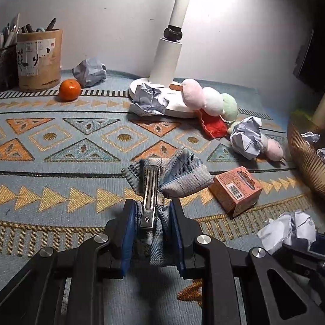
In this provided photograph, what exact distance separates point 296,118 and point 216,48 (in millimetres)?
260

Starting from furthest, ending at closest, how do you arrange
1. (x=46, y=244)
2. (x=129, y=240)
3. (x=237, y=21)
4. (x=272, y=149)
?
(x=237, y=21) → (x=272, y=149) → (x=46, y=244) → (x=129, y=240)

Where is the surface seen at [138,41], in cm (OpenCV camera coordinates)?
(-5.1, -26.9, 33.9)

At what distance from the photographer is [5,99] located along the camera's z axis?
234 mm

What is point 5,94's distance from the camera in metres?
0.245

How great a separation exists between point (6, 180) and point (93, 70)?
0.859ft

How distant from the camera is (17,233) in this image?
107 mm

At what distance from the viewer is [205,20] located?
32.7 centimetres

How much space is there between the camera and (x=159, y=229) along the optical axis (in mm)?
113

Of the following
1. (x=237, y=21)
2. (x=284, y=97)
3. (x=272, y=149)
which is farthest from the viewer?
(x=284, y=97)

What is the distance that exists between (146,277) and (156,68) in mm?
344

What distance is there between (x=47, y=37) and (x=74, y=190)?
0.279 m

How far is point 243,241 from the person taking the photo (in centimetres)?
16.1

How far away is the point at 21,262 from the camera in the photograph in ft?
0.303

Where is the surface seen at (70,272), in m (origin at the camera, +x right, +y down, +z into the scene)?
(-0.040, 0.049, 0.062)

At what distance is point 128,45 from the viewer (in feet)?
1.113

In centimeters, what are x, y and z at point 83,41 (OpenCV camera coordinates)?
(-16.9, -26.4, 30.5)

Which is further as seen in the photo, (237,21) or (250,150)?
(237,21)

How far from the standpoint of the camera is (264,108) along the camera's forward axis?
1.704ft

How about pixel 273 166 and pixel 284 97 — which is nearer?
pixel 273 166

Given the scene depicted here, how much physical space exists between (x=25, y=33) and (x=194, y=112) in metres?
0.342

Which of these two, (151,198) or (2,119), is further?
(2,119)

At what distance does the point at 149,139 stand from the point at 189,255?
18.7 centimetres
